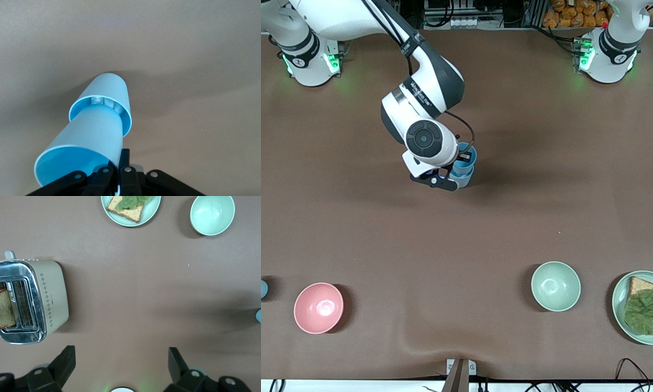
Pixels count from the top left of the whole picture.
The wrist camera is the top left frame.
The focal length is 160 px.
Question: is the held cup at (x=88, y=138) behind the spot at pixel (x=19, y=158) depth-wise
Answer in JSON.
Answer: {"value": false}

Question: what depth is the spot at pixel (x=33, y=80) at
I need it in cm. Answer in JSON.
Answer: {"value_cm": 25.3}

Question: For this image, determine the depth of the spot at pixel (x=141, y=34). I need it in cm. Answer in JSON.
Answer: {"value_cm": 22.3}

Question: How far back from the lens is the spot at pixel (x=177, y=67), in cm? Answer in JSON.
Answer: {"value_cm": 24.7}

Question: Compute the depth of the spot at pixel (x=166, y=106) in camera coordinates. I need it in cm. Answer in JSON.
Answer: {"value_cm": 28.2}

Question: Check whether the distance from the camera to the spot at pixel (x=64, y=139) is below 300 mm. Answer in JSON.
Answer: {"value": true}

